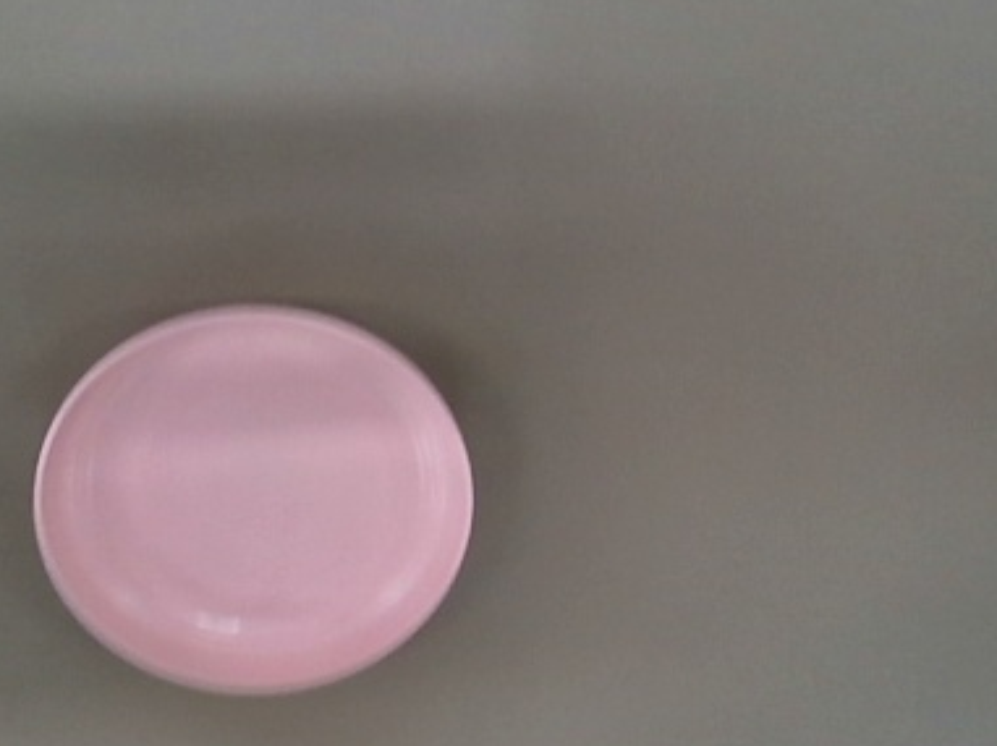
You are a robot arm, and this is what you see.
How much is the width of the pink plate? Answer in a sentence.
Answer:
Edge to edge, the pink plate spans 7.8 inches.
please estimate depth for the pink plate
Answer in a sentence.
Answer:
The z-distance from the camera to the pink plate is 18.9 inches.
